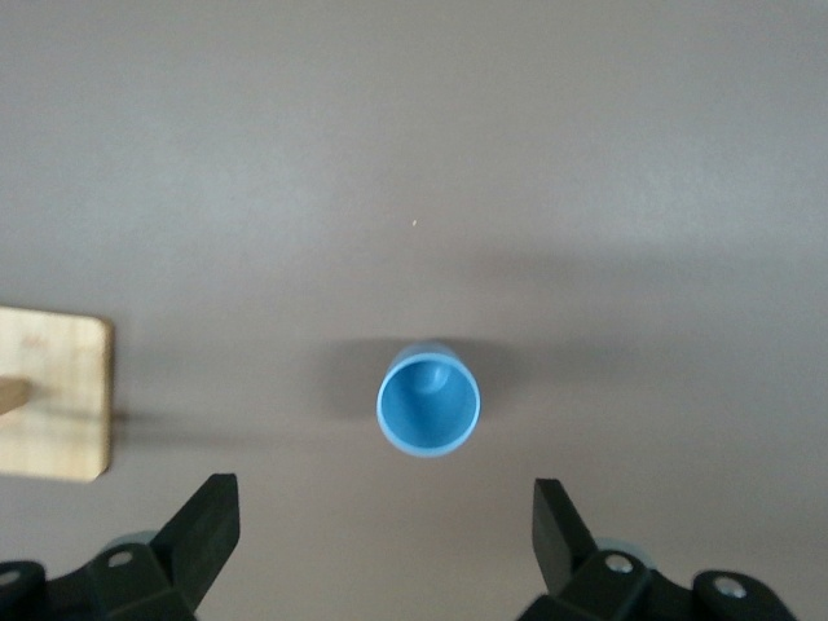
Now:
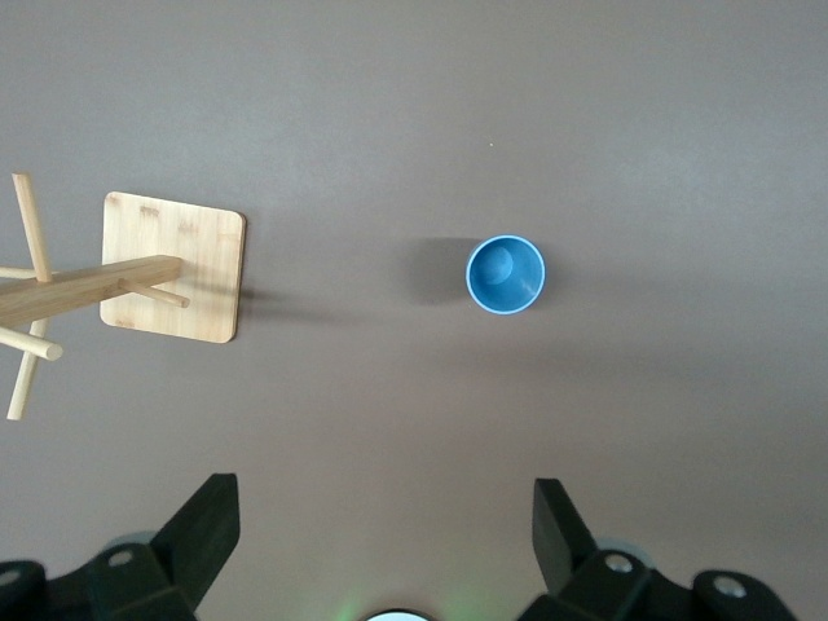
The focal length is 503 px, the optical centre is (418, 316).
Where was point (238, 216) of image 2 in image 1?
[99, 323]
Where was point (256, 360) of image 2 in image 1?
[137, 496]
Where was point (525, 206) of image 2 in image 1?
[462, 294]
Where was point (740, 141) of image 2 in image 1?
[720, 206]
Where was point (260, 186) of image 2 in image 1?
[126, 285]
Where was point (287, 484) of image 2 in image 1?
out of view
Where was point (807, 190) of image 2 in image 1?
[803, 261]
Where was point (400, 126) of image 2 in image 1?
[299, 203]
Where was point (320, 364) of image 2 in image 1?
hidden
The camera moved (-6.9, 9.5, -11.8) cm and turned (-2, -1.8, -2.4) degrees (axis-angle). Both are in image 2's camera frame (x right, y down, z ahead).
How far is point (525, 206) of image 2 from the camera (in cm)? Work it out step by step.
In image 1: (462, 294)
Lens distortion: small
Corrected for the turn = (462, 294) rotated by (2, 1.8, 2.4) degrees = (479, 278)
Disparity in y = 278 − 206 = 72 px
Pixels from centre = 278 − 316 = -38 px
Depth = (focal length × move down − pixels from centre × move ahead) ÷ disparity = (503 × 9.5 − (-38) × (-11.8)) ÷ 72 = (4778.5 − 448.4) ÷ 72 = 4330.1 ÷ 72 = 60.1 cm
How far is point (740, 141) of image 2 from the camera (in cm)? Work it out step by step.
In image 1: (720, 206)
Lens distortion: small
Corrected for the turn = (720, 206) rotated by (2, 1.8, 2.4) degrees = (749, 199)
Disparity in y = 199 − 141 = 58 px
Pixels from centre = 199 − 316 = -117 px
Depth = (focal length × move down − pixels from centre × move ahead) ÷ disparity = (503 × 9.5 − (-117) × (-11.8)) ÷ 58 = (4778.5 − 1380.6) ÷ 58 = 3397.9 ÷ 58 = 58.6 cm
